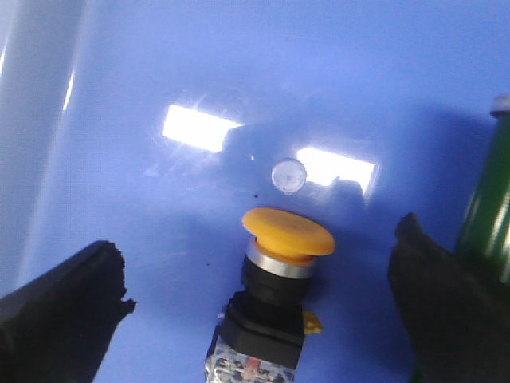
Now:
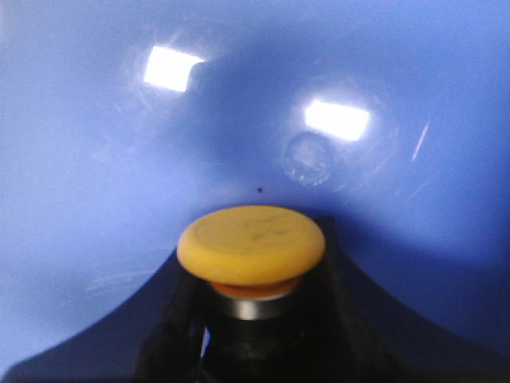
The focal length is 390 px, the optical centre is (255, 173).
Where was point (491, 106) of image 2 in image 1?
[407, 141]
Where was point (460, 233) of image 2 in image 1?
[393, 227]
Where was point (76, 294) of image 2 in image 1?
[128, 269]
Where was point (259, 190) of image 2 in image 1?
[255, 196]
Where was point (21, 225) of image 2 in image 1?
[94, 220]
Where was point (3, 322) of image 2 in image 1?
hidden
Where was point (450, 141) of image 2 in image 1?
[382, 164]
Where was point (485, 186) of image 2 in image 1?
[407, 194]
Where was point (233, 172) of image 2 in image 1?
[238, 184]
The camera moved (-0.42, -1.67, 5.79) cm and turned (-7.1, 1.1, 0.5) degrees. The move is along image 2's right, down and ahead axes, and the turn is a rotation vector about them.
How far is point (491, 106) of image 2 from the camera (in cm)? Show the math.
In image 1: (407, 141)
Lens distortion: small
With the camera's turn undone = (407, 141) rotated by (7.1, -1.1, -0.5) degrees = (401, 91)
Disparity in x = 401 - 491 = -90 px
Pixels from centre = 401 - 255 = 146 px
Depth = (focal length × move right - pixels from centre × move ahead) / disparity = (390 × (-0.42) - 146 × 5.79) / (-90) = (-163.8 - 845.34) / (-90) = -1009.14 / (-90) = 11.2 cm
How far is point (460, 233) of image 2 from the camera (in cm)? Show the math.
In image 1: (393, 227)
Lens distortion: small
With the camera's turn undone = (393, 227) rotated by (7.1, -1.1, -0.5) degrees = (384, 177)
Disparity in x = 384 - 460 = -76 px
Pixels from centre = 384 - 255 = 129 px
Depth = (focal length × move right - pixels from centre × move ahead) / disparity = (390 × (-0.42) - 129 × 5.79) / (-76) = (-163.8 - 746.91) / (-76) = -910.71 / (-76) = 12.0 cm
